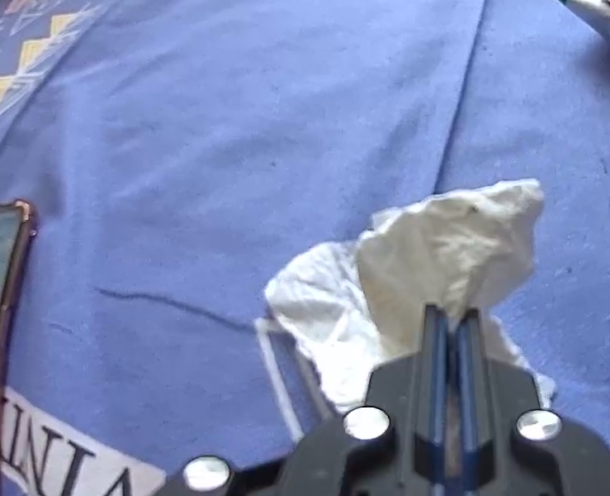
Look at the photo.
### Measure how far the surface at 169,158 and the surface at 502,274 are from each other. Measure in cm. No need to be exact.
17 centimeters

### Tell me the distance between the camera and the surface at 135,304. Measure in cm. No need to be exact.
19 centimeters

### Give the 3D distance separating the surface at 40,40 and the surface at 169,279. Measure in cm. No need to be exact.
28 centimeters

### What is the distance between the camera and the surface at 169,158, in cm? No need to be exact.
23 centimeters

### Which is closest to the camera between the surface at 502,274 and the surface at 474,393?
The surface at 474,393

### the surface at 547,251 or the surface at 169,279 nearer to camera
The surface at 547,251

